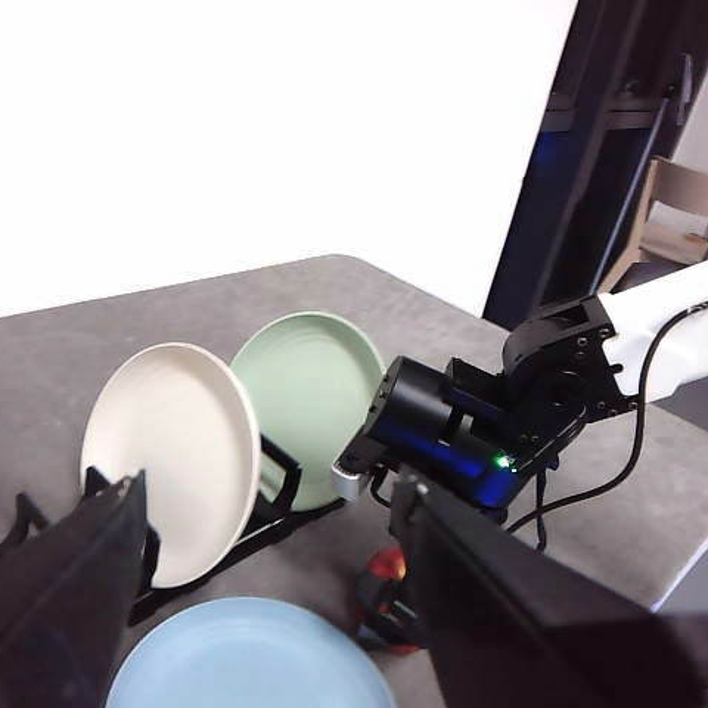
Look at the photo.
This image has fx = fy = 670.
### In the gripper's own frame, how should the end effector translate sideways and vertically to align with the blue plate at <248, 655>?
Left 0.7 inches, down 12.6 inches.

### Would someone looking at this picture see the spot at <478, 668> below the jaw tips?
Yes.

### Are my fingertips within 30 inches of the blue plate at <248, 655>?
Yes.

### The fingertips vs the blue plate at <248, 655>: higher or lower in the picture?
Higher.

